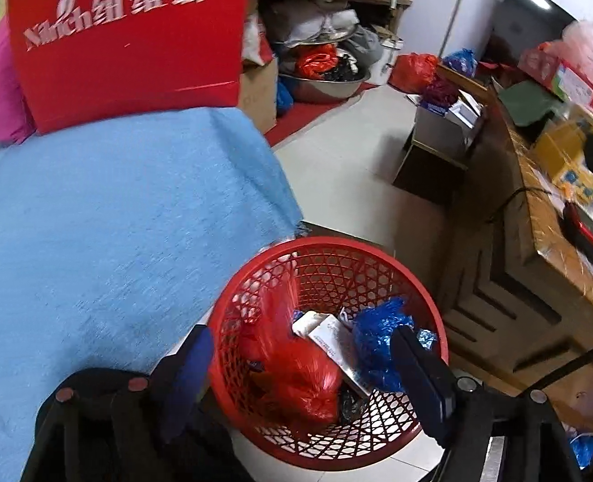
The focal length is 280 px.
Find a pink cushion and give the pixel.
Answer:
(0, 92)

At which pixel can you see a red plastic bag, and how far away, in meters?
(296, 370), 0.274 meters

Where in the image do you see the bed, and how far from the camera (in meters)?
[99,227], 0.206 meters

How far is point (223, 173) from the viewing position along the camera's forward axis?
0.889 feet

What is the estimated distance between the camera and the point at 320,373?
265mm

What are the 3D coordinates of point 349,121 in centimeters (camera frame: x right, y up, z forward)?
(24.4, 56.4, 119.4)

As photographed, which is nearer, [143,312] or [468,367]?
[143,312]

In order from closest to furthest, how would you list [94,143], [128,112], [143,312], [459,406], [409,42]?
[459,406], [143,312], [94,143], [128,112], [409,42]

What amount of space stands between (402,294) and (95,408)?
30.8 centimetres

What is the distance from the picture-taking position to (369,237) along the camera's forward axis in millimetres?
792

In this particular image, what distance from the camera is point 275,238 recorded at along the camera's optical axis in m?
0.312

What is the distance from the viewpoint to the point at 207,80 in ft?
0.972

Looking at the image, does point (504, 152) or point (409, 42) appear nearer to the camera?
point (504, 152)

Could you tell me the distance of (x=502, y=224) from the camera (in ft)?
1.107

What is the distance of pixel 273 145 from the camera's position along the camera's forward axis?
3.281 ft

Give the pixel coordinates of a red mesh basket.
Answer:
(390,447)

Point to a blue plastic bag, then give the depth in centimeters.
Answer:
(375, 343), 25.7 centimeters

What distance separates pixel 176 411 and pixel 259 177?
276 mm

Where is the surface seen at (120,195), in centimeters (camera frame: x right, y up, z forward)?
(-17.2, 4.7, 22.9)

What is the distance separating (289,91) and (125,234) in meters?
1.156

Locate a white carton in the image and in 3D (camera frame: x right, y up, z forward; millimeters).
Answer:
(323, 330), at (31, -103, 306)

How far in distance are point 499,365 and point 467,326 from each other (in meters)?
0.145

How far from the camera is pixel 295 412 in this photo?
0.842ft
